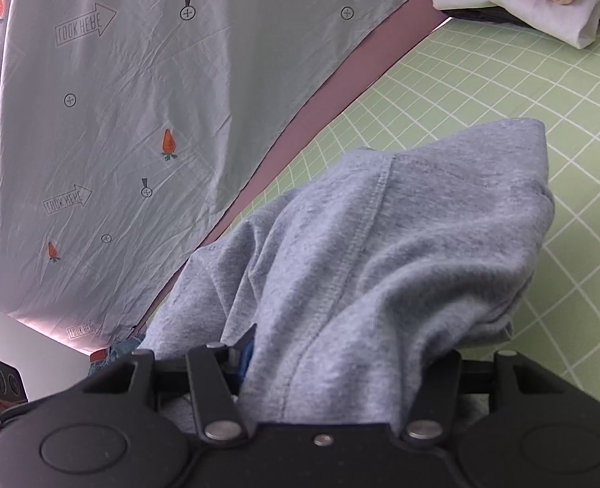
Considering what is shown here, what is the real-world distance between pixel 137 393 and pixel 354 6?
726 millimetres

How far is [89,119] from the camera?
23.50 inches

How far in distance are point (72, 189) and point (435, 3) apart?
87.4 cm

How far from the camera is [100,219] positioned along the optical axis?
77.0cm

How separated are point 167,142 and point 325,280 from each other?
688mm

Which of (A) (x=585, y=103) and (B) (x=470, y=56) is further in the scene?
(B) (x=470, y=56)

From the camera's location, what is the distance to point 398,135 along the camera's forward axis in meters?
0.452

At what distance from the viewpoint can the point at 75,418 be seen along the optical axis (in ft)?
0.169

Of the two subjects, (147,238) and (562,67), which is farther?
(147,238)

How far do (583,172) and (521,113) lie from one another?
11.6cm

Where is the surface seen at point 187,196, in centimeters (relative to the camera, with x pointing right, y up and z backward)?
(-26.5, 11.0, -77.7)

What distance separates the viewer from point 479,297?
0.085m

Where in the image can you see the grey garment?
[393,249]

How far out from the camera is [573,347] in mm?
162

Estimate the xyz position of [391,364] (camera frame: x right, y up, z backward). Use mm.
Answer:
(21, -28, -74)

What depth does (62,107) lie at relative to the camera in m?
0.555

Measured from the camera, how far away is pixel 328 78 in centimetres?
64.6

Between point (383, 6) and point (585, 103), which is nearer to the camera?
point (585, 103)
